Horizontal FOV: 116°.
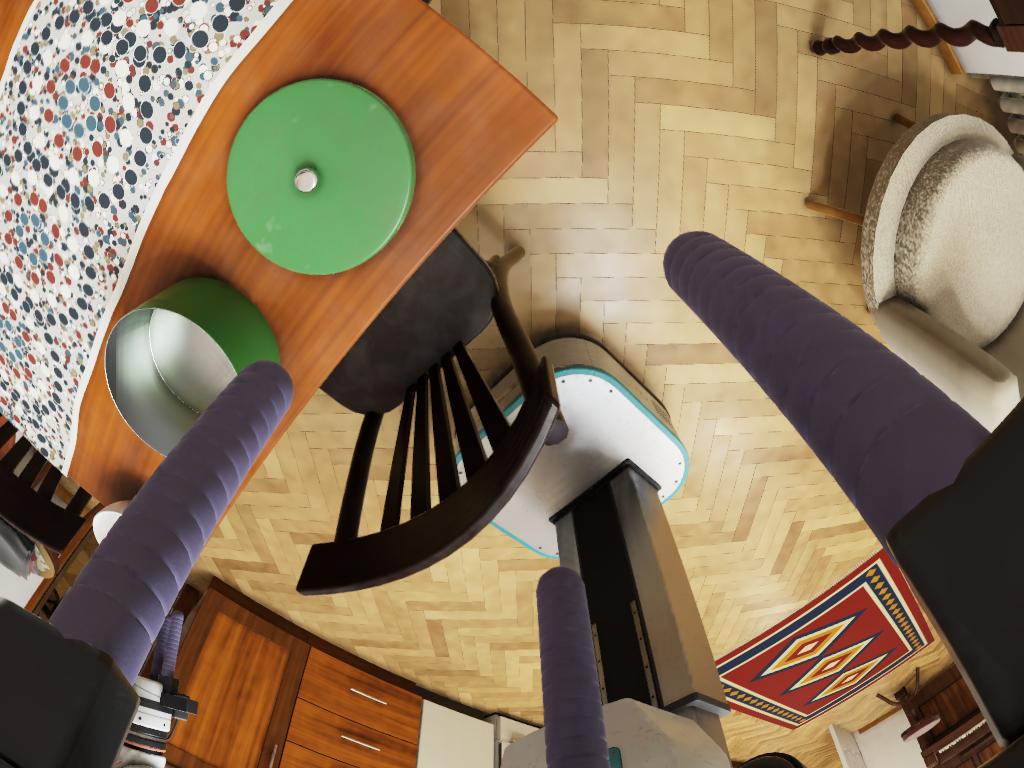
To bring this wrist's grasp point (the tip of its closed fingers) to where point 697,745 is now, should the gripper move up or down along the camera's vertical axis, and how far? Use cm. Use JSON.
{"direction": "down", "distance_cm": 44.4}

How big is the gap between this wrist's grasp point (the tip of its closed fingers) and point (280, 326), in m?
0.386

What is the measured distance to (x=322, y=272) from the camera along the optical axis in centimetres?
41.0

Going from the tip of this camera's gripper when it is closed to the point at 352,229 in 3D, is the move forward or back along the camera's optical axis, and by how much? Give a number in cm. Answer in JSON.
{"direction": "forward", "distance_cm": 25.2}

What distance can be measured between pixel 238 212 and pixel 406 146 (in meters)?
0.161

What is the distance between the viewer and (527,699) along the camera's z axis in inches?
88.25

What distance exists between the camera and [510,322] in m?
0.664

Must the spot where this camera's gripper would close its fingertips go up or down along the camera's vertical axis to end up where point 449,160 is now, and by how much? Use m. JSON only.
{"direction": "up", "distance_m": 0.194}

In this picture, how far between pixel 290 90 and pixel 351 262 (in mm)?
158

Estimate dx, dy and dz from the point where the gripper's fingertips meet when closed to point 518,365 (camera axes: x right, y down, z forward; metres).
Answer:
(0.010, -0.032, 0.437)

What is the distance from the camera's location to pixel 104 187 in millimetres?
367

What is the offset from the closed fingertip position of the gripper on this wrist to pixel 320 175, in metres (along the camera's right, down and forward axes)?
(-0.154, -0.181, 0.227)

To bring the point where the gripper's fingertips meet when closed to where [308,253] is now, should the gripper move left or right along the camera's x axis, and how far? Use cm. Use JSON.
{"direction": "left", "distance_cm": 17.3}

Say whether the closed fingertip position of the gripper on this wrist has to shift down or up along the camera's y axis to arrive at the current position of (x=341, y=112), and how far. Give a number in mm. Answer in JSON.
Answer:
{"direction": "up", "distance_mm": 226}

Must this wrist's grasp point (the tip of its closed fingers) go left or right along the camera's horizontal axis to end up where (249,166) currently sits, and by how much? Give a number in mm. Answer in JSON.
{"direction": "left", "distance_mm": 220}

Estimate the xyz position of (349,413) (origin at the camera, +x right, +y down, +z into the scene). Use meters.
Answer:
(-0.467, 0.085, 1.399)

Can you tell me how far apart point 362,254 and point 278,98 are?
155 mm

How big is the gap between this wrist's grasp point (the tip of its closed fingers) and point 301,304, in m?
0.367

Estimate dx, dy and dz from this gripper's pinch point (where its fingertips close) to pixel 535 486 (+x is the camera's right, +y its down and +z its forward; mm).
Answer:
(59, 236, 1060)

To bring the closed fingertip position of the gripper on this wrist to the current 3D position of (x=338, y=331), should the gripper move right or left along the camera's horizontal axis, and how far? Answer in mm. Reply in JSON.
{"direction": "left", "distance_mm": 161}
